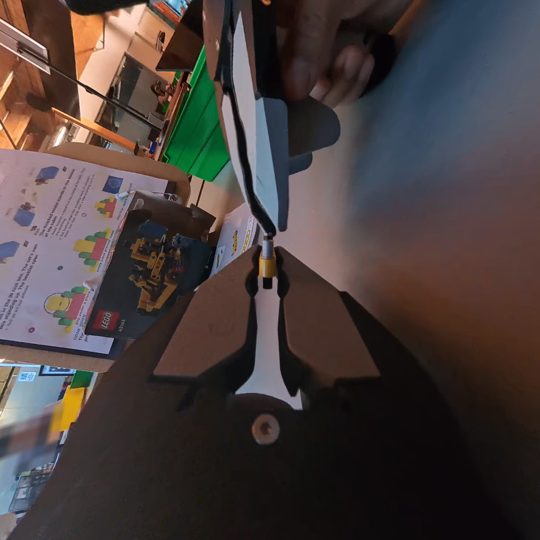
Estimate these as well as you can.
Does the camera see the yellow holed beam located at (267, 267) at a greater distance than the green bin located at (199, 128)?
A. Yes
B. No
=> B
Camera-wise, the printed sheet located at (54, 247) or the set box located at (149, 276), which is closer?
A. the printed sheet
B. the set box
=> B
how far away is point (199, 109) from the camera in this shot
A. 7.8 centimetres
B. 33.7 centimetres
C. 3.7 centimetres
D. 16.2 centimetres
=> B
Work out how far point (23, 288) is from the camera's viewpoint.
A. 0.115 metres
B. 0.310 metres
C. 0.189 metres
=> B
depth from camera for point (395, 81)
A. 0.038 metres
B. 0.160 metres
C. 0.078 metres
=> B
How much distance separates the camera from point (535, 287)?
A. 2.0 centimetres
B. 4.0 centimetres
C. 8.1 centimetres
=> C
